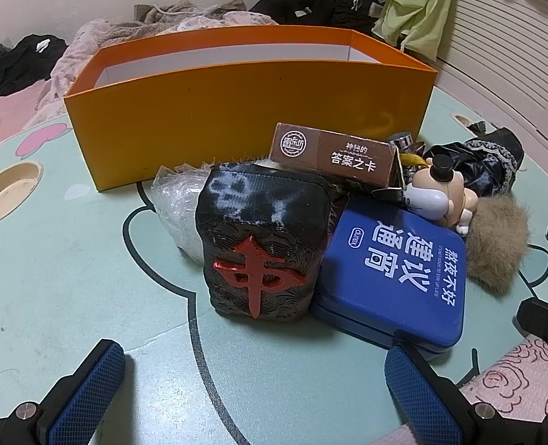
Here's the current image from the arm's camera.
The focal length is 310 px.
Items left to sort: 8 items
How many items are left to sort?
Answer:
8 items
What's the camera's distance to the brown card box @ (335, 154)? Use cm.
Answer:
~12.9 cm
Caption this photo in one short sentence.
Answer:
A gripper reaches toward a cluster of small items on a pale green table.
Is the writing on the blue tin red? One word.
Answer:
White
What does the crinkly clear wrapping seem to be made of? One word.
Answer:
Plastic
